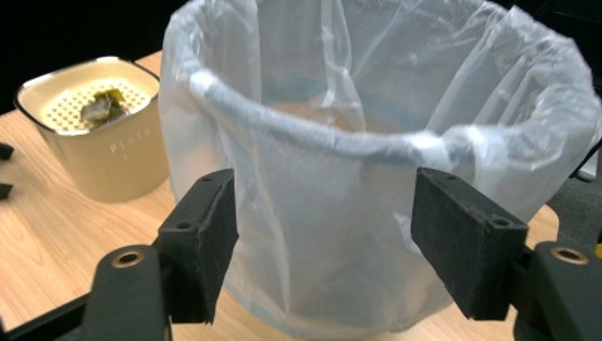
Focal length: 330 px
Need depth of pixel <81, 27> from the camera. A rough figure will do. 129 centimetres
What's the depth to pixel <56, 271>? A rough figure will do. 36 centimetres
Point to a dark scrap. <103, 105>
